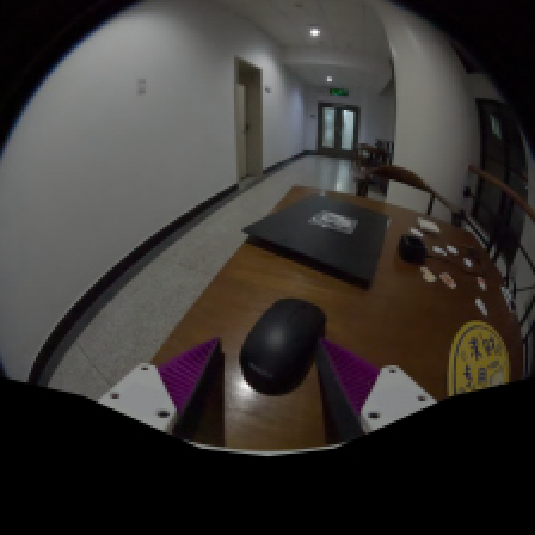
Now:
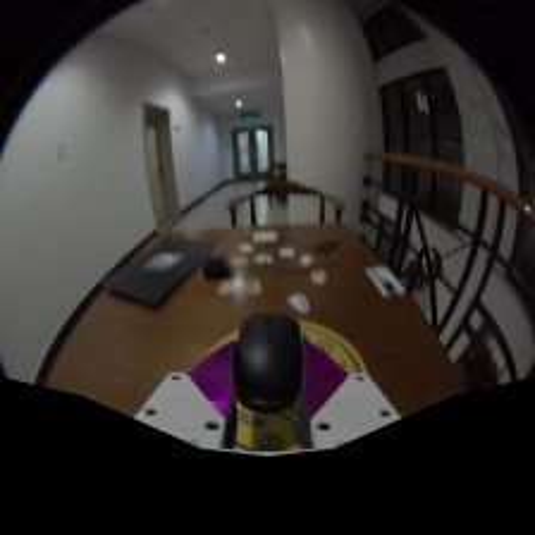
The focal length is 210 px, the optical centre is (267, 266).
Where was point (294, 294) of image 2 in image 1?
[478, 299]
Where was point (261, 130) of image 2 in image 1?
[348, 109]
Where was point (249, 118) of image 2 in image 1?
[337, 95]
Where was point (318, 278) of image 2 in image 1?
[483, 286]
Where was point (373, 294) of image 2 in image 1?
[507, 311]
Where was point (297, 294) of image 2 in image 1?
[479, 300]
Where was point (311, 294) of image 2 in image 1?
[484, 300]
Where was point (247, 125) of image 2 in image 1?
[334, 101]
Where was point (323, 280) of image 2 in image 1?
[486, 290]
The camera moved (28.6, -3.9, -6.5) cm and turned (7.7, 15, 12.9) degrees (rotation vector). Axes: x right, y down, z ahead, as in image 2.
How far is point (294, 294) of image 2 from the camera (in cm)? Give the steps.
Match in image 1: (478, 299)
Lens distortion: too large to triangulate
Depth by eye ≈ 38.7 cm
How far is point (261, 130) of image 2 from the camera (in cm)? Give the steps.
Match in image 1: (348, 109)
Lens distortion: too large to triangulate
Depth by eye ≈ 570.7 cm
